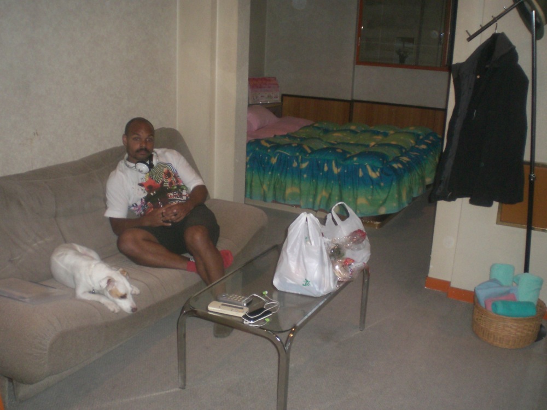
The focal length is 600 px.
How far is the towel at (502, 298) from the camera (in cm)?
319.1
